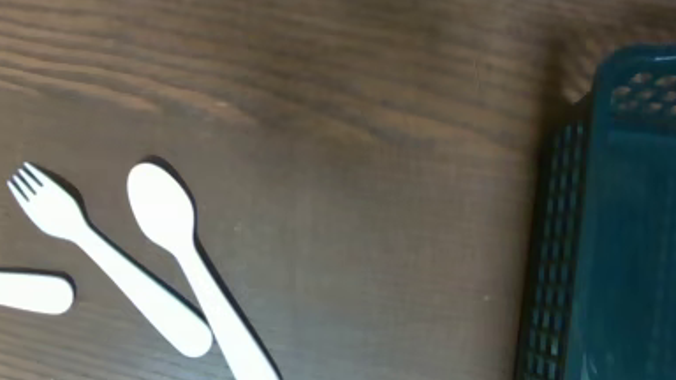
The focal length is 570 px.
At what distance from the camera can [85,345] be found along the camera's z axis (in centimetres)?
32.1

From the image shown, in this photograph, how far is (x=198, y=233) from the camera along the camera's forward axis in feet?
1.10

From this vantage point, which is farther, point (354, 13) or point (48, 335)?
point (354, 13)

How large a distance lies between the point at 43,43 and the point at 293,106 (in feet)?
0.54

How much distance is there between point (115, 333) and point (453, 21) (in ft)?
0.91

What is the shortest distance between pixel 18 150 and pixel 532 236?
316 millimetres

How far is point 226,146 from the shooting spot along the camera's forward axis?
346mm

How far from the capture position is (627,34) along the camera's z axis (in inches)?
14.81

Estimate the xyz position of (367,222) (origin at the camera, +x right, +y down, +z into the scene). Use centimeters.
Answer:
(1.6, 2.0, 34.7)

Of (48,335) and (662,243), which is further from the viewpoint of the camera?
(662,243)

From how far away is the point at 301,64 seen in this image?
1.172 feet

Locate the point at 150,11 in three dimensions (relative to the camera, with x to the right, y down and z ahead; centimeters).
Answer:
(-11.8, -11.2, 35.4)

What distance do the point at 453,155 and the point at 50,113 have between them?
0.25 meters

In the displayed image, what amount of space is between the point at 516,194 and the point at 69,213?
0.877 feet

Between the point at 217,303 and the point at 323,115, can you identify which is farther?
the point at 323,115

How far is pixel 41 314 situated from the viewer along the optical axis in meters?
0.32

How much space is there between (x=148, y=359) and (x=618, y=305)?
276 mm

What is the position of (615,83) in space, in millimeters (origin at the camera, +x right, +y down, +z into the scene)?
(122, -47, 281)

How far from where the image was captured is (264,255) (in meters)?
0.34

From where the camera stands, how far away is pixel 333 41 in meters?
0.36

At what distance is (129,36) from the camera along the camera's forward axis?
1.151 feet
